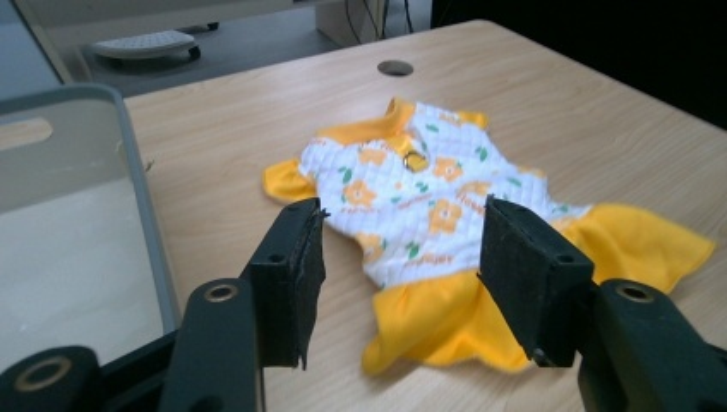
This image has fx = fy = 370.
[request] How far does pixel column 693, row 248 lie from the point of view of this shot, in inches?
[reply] 9.6 inches.
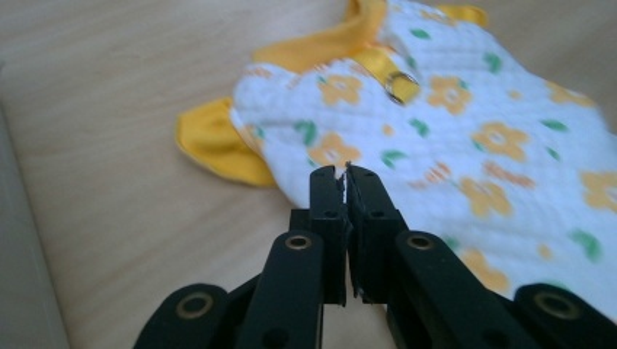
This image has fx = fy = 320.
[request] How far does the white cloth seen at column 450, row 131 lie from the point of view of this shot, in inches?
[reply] 7.3 inches.
